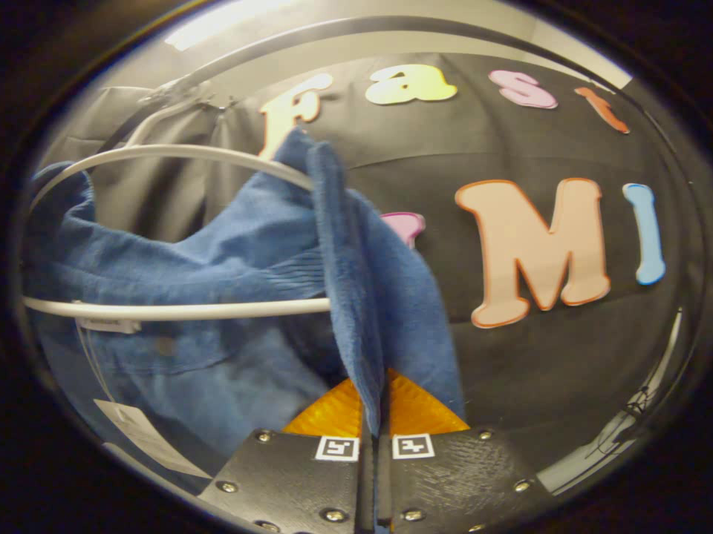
Check: pixel (242,118) nearer than 100 centimetres to camera? True or false?
=> true
Check: pixel (555,234) nearer than 59 centimetres to camera? True or false?
=> true
Check: pixel (259,276) nearer than 6.7 centimetres to camera? True or false?
=> false
Check: pixel (425,196) nearer than 19 centimetres to camera? True or false?
=> false
Check: pixel (412,99) nearer than 20 centimetres to camera? True or false?
=> false
Check: pixel (518,140) nearer than 20 centimetres to camera? True or false?
=> false
camera to pixel (511,268) distance pls
(in cm) A rough figure will do. Spell it out.
=> thirty-six centimetres
